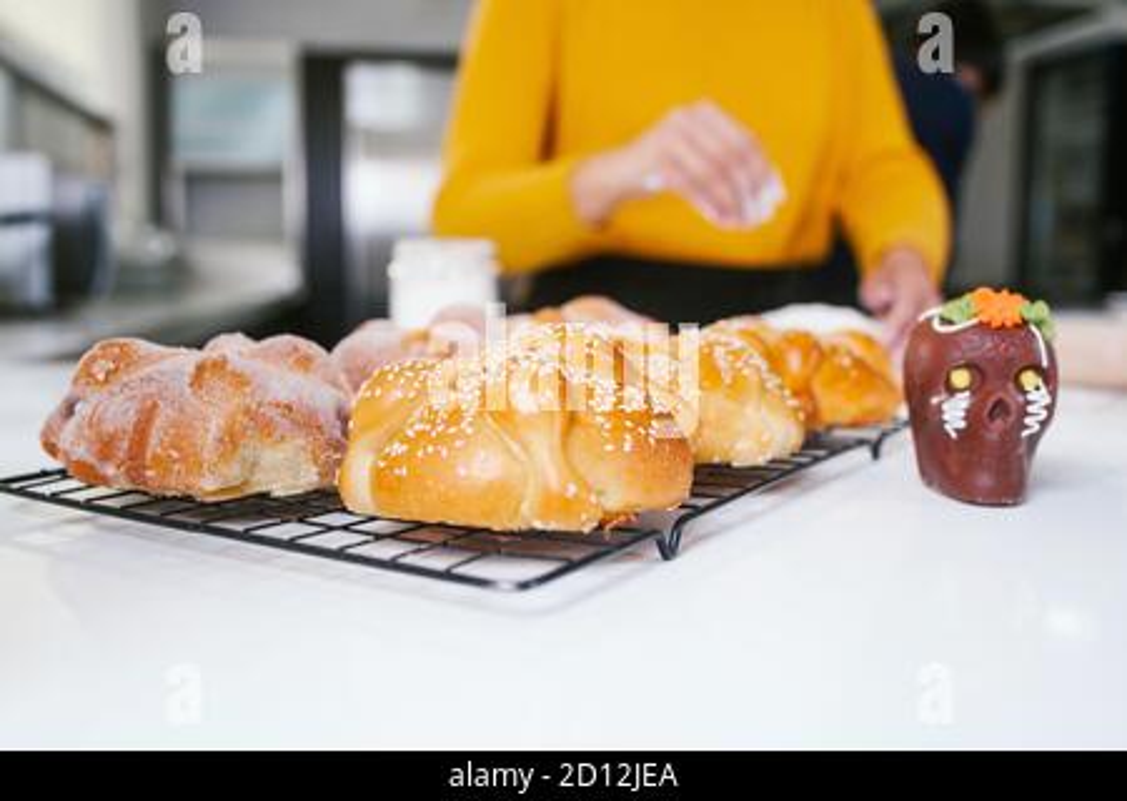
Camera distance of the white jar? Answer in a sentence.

Seen from the camera, the white jar lies at a depth of 1.047 meters.

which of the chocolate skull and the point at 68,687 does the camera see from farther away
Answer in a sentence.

Between the chocolate skull and the point at 68,687, the one lying at greater depth is the chocolate skull.

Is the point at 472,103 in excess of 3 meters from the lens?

No.

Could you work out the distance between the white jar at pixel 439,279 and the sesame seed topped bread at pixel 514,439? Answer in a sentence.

Going straight from the white jar at pixel 439,279 to the sesame seed topped bread at pixel 514,439 covers 0.426 meters.

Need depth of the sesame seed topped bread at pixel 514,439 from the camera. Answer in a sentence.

The photo places the sesame seed topped bread at pixel 514,439 at a depth of 0.635 meters.

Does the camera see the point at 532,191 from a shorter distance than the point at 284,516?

No.

